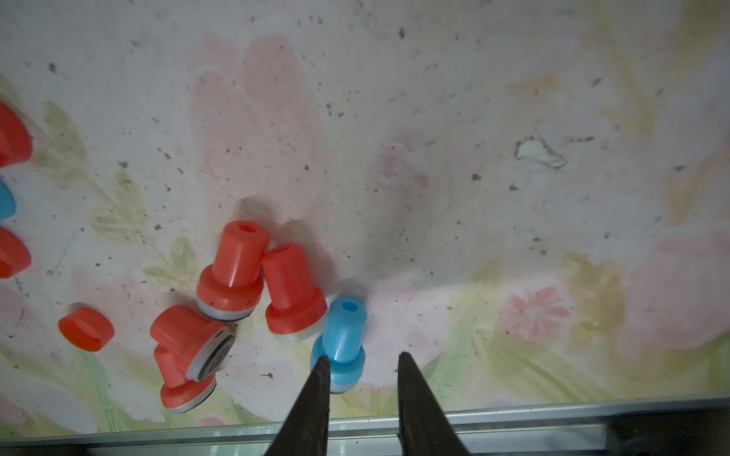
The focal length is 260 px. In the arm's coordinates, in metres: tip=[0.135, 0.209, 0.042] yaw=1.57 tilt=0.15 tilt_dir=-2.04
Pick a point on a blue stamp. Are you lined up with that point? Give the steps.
Blue stamp: at (342, 335)
Going straight down, the gripper lands at: (370, 321)
Offset right in the picture ≈ -0.011 m
Offset up in the picture ≈ -0.001 m
Picture right, in the arm's axes = (cos(yaw), sin(yaw)) = (cos(1.57), sin(1.57)) = (0.001, 1.000)
Picture up, in the arm's axes = (-sin(yaw), cos(yaw)) = (-1.000, 0.001)
Move = offset right × picture right + offset up × picture up = -0.011 × (0.001, 1.000) + (-0.001) × (-1.000, 0.001) = (0.001, -0.011) m
Target = tip + move = (0.135, 0.209) + (0.001, -0.011) = (0.136, 0.198) m
Distance to move = √(0.001² + (-0.011)²) = 0.011 m
Lined up (within 0.02 m)? 0.011 < 0.02, so yes
